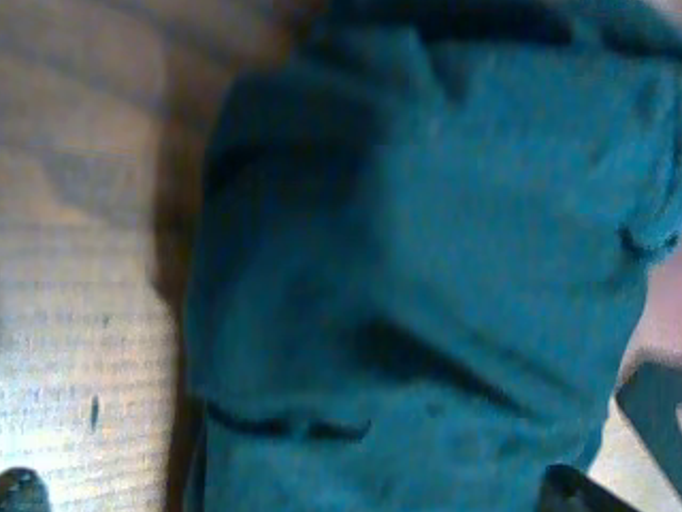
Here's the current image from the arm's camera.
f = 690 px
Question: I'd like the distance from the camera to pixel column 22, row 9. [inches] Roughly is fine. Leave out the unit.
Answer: 4

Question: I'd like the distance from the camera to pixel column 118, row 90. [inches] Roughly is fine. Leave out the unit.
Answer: 5

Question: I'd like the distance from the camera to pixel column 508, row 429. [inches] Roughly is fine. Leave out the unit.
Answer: 7

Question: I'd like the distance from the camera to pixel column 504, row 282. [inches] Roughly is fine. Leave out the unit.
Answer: 6

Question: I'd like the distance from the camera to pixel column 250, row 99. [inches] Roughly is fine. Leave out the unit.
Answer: 5

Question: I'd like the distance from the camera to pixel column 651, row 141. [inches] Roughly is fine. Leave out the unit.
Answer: 6

